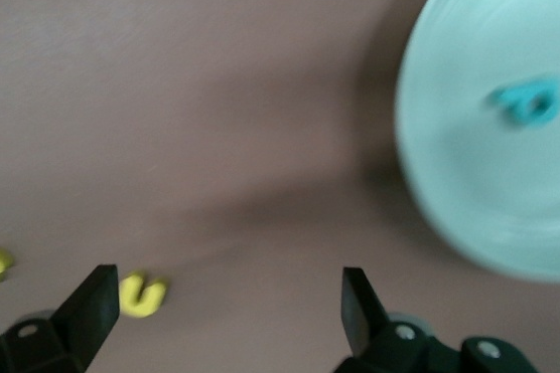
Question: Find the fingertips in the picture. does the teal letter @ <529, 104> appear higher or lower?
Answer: The teal letter @ <529, 104> is higher in the picture.

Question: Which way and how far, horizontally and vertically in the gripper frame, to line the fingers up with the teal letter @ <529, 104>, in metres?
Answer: Shift 0.155 metres right and 0.071 metres up.

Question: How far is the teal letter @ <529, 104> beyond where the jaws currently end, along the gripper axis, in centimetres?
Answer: The teal letter @ <529, 104> is 4.9 centimetres ahead.

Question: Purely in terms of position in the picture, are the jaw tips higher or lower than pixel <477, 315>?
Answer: The jaw tips are higher in the picture.

